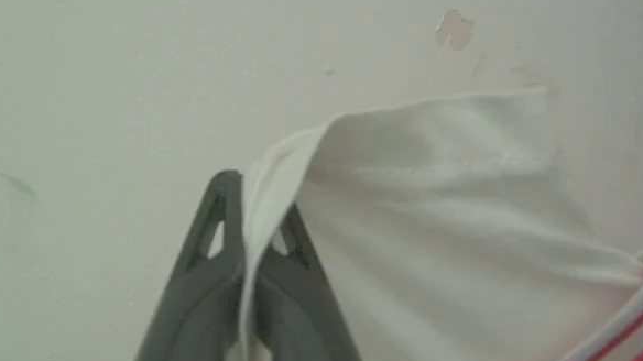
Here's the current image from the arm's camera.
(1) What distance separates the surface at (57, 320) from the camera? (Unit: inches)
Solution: It's roughly 8.5in from the lens.
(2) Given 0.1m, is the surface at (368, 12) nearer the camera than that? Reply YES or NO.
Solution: NO
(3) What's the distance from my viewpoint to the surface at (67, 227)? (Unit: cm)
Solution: About 21.2cm.
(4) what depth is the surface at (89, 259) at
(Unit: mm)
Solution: Estimated at 215mm.
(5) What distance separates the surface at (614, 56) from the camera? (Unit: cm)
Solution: Depth: 27.0cm.
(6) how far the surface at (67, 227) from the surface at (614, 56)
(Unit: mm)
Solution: Straight line: 261mm.
